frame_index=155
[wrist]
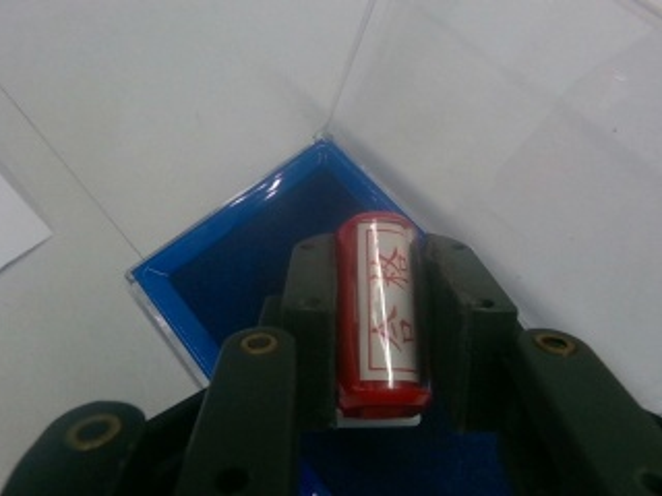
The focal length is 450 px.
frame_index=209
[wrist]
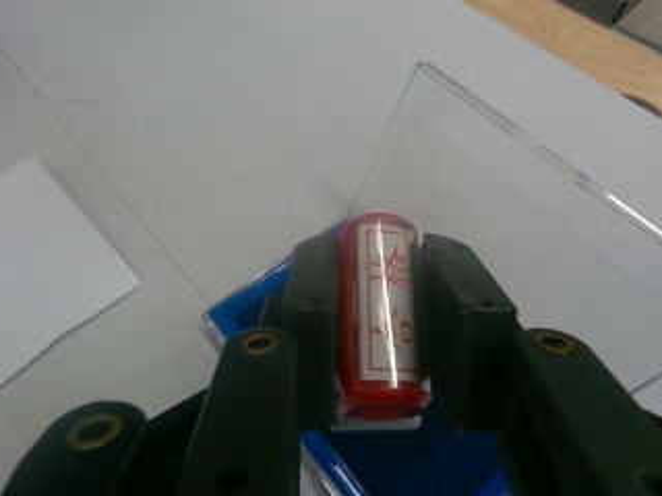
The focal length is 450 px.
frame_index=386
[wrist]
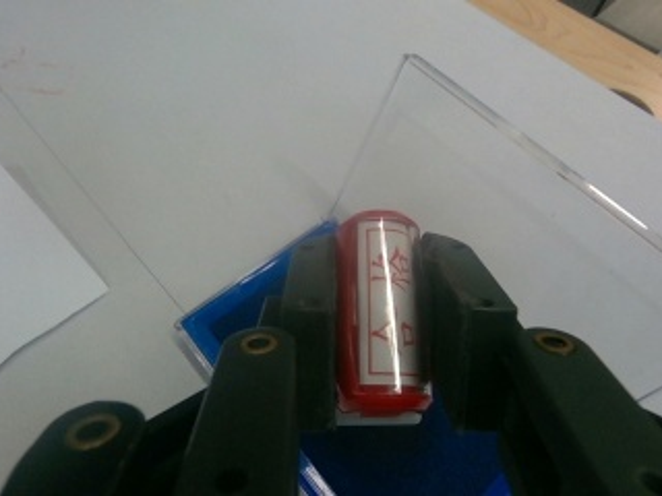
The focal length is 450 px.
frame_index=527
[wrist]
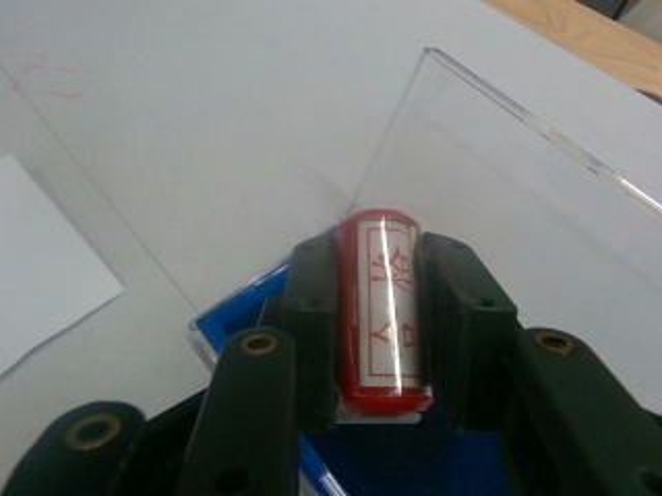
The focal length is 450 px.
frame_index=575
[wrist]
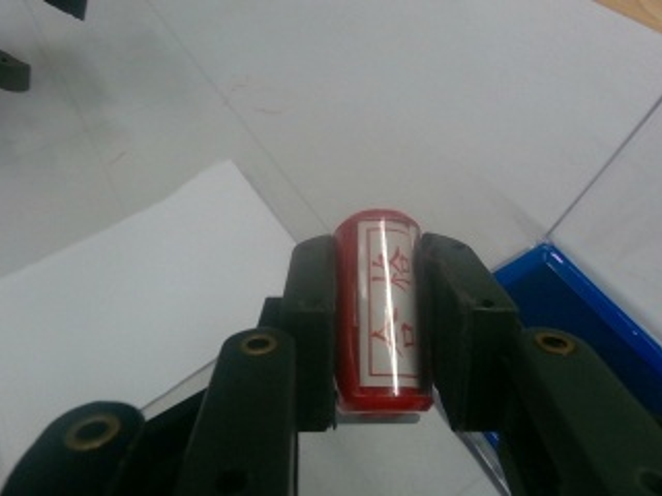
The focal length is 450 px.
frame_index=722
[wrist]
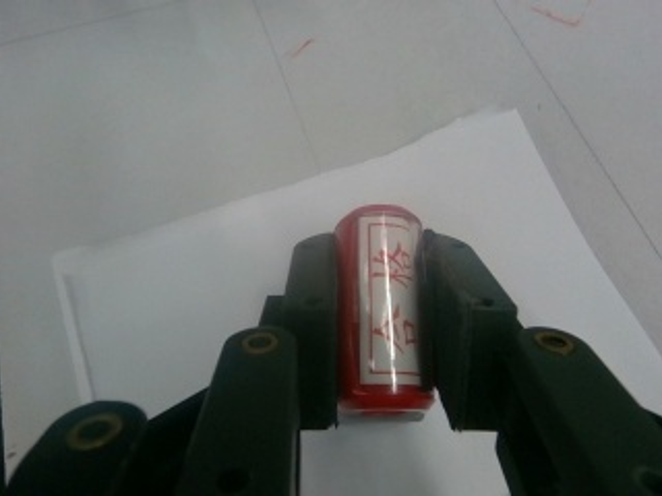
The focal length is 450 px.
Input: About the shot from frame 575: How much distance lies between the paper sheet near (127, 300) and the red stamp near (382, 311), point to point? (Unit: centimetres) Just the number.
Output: 17.8
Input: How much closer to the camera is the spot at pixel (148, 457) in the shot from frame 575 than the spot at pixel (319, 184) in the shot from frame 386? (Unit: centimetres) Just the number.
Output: 18.4
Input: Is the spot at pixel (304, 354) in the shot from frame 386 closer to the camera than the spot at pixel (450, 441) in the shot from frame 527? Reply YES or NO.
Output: YES
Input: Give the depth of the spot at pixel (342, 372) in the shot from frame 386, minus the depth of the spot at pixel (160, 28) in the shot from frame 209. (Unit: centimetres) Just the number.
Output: -24.5
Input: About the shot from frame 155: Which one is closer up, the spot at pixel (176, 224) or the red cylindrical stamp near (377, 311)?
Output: red cylindrical stamp near (377, 311)
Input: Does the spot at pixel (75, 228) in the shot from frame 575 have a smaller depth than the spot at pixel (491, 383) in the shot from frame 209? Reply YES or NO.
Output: NO
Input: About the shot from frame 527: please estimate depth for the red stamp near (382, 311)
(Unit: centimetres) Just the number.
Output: 8.8
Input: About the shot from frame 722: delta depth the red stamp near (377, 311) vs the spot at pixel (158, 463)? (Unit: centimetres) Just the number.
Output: 2.5
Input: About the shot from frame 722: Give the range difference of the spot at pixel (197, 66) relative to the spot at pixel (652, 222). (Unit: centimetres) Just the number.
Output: 2.6
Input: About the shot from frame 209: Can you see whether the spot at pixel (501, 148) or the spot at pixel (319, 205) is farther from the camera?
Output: spot at pixel (319, 205)
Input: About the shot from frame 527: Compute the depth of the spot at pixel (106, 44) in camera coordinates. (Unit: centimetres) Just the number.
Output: 29.8
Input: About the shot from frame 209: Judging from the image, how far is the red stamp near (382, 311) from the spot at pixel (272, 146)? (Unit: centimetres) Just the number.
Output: 20.4
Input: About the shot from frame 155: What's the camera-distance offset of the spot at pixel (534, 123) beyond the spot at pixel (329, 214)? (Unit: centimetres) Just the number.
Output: 3.5
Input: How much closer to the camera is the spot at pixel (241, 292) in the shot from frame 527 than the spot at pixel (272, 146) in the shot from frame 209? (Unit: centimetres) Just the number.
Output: 8.4
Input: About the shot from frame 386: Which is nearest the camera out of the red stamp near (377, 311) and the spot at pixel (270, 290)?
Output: red stamp near (377, 311)
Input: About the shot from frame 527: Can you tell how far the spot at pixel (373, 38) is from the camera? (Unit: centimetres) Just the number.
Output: 30.9
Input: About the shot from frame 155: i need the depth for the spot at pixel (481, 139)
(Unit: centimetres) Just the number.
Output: 18.6
